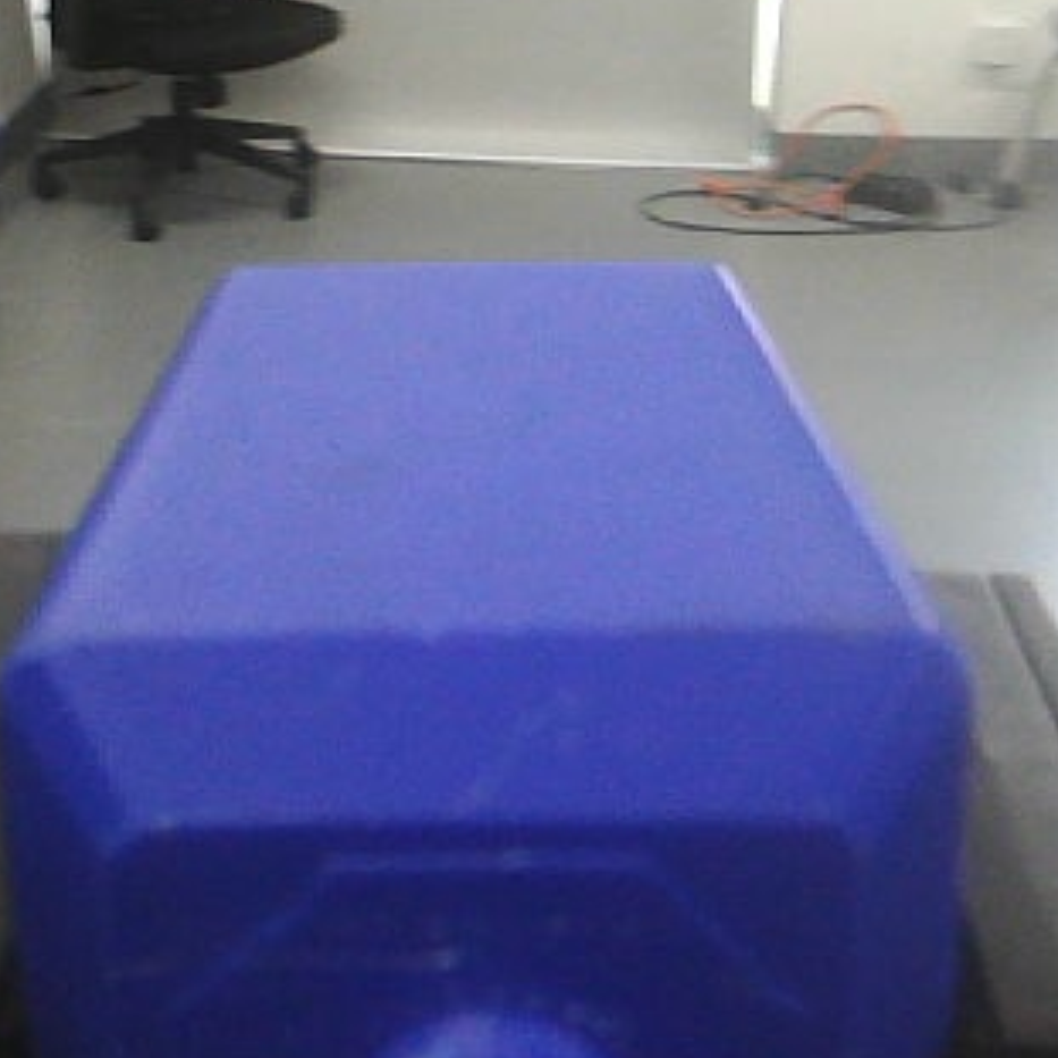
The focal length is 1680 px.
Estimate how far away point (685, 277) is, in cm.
13.2
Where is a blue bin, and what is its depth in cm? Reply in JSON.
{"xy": [488, 699], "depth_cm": 7.2}
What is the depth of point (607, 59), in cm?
367.0
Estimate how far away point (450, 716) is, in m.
0.071
